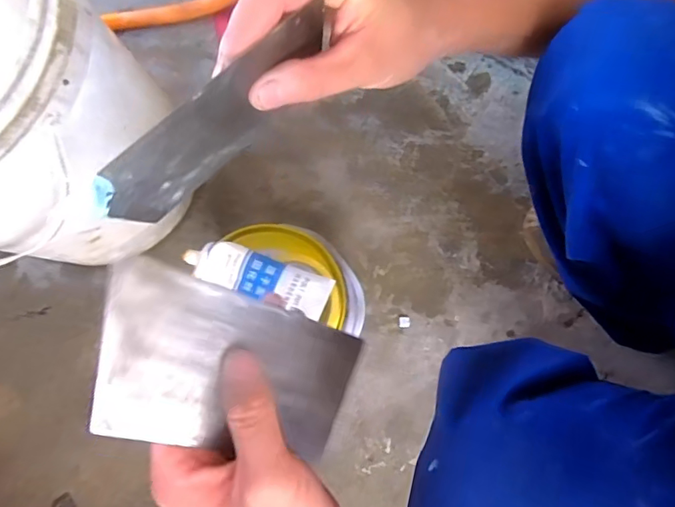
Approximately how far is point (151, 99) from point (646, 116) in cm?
50.5

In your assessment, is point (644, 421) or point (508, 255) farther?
point (508, 255)

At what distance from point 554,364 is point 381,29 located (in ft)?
0.68

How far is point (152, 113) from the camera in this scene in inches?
22.33

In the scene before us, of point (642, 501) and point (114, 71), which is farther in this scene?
point (114, 71)

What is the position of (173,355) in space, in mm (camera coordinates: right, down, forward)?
(-75, 47, 249)

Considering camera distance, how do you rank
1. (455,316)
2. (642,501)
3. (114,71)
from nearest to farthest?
(642,501) < (114,71) < (455,316)

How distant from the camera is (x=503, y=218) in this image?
656 mm

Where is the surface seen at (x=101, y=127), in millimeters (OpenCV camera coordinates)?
(-216, -119, 493)

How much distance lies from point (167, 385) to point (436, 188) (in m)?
0.50

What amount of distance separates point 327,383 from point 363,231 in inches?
15.46

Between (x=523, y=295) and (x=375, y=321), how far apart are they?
0.633 ft

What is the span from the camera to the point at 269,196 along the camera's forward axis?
2.298 ft

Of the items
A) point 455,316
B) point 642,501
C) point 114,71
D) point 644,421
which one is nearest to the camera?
point 642,501

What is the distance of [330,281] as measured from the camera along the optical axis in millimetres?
483

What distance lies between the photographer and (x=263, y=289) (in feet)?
1.57

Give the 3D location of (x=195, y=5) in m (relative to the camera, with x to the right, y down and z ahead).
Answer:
(-0.202, -0.360, 0.738)

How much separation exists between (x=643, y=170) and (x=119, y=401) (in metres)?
0.28

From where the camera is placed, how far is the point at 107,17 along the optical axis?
77.8 centimetres

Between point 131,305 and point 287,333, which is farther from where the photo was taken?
point 287,333

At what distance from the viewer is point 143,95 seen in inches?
21.68

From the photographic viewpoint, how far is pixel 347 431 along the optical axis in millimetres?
627

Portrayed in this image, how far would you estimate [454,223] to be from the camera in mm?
662
